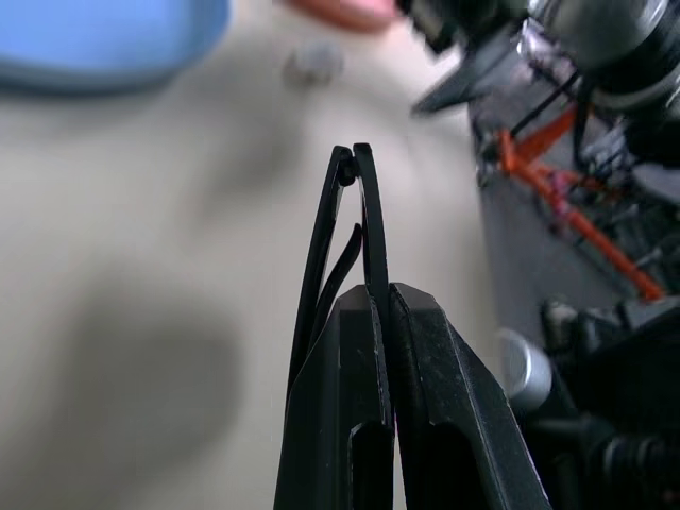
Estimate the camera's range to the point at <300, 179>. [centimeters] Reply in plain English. Along the camera's viewing axis, the point at <300, 179> is 22.5 cm out.
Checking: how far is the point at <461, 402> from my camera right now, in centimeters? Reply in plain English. The point at <461, 402> lies at roughly 6.2 cm from the camera.
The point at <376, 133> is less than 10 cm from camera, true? no
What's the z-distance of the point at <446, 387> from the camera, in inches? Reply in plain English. Seen from the camera, the point at <446, 387> lies at a depth of 2.5 in.
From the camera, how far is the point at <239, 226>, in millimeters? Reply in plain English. The point at <239, 226> has a depth from the camera of 188 mm.
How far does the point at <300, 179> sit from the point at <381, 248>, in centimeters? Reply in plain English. The estimated distance from the point at <300, 179> to the point at <381, 248> is 14.0 cm.
